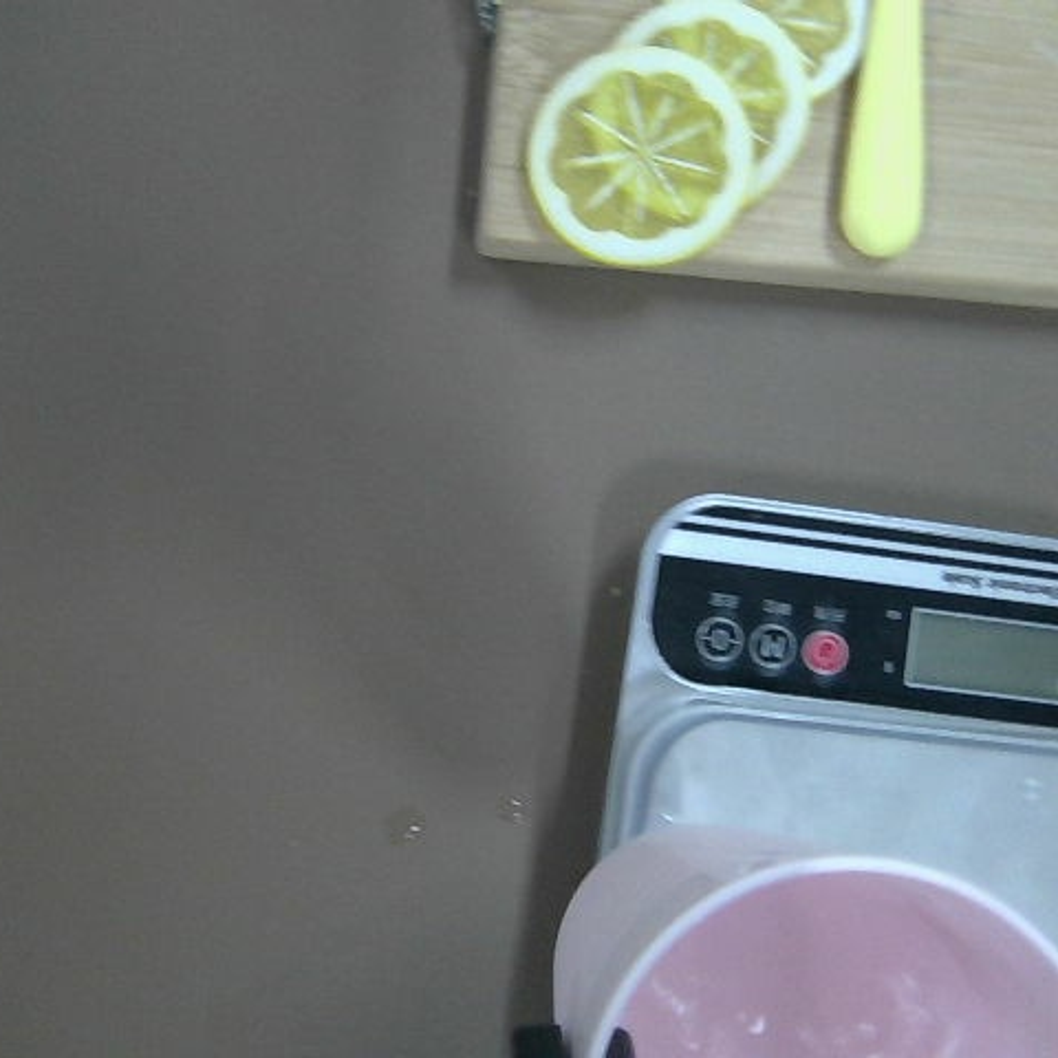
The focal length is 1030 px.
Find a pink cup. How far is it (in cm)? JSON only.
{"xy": [953, 968], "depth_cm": 20.5}
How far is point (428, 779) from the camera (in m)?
0.28
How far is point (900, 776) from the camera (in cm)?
25.4
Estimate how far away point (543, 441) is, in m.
0.28
